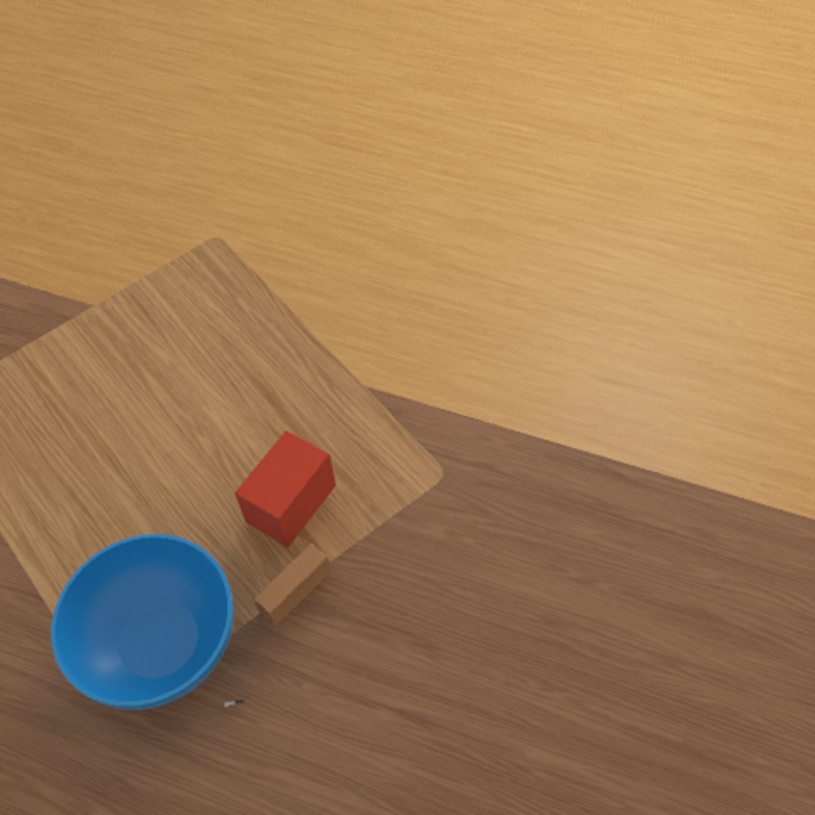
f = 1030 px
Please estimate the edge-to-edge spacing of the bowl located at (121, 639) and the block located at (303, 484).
6 centimetres

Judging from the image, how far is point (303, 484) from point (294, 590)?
10 centimetres

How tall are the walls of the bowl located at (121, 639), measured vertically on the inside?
6 centimetres

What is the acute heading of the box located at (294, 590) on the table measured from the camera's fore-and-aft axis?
46 degrees

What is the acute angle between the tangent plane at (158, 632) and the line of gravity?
90 degrees

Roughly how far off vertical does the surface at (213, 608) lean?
46 degrees

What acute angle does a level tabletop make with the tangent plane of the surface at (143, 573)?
47 degrees

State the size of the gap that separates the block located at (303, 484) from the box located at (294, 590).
3 centimetres

